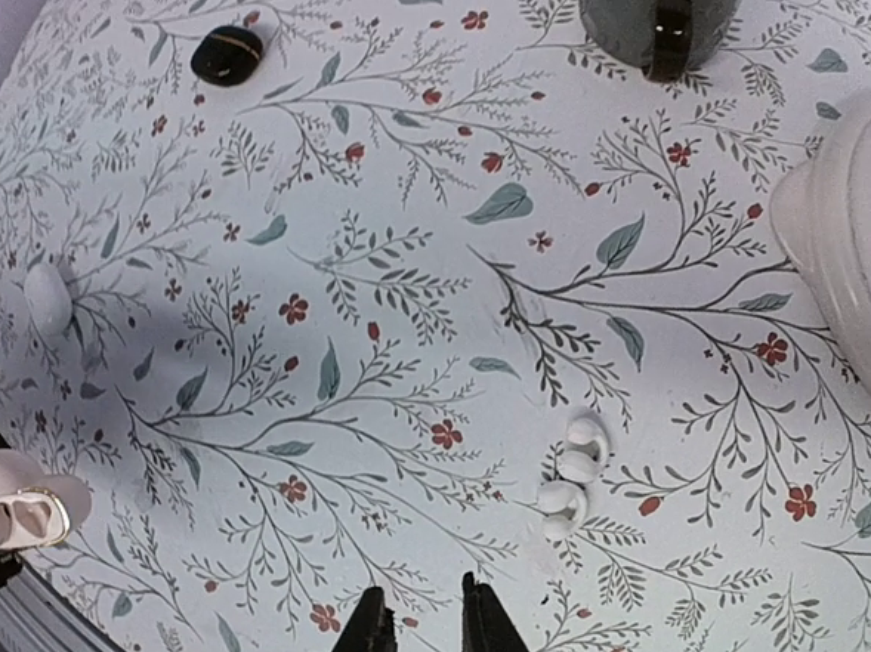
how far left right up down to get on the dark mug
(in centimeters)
right 9.3, then up 13.1
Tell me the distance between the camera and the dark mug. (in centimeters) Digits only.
15.4
